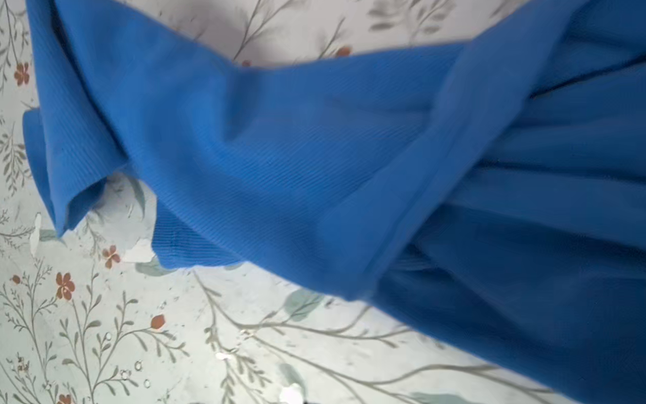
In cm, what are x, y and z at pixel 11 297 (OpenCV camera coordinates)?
(-23.8, 6.8, 21.7)

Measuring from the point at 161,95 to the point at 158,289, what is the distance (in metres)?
0.112

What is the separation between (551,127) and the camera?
151mm

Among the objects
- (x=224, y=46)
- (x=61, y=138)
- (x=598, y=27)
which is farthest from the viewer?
(x=224, y=46)

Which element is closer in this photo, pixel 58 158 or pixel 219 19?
pixel 58 158

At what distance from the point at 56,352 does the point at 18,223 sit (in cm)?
9.8

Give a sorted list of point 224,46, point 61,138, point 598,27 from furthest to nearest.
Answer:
point 224,46
point 598,27
point 61,138

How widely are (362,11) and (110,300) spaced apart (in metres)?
0.221

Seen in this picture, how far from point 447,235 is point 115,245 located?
0.195m

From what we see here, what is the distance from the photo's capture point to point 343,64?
18.3 centimetres

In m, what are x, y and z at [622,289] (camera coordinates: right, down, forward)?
(0.105, 0.031, 0.147)

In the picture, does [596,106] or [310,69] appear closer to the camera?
[596,106]

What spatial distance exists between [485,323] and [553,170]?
0.204ft

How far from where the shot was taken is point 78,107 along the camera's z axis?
13.6 cm

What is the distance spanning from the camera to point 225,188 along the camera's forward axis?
153 mm

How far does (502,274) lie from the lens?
0.490 feet

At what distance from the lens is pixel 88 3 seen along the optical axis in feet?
0.475

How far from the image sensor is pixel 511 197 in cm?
14.3

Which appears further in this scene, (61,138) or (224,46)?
(224,46)

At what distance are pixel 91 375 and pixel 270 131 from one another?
196mm

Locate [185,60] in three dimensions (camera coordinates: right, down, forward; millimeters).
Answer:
(-65, -62, 156)

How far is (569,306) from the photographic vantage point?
148 millimetres

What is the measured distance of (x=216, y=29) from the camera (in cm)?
21.0
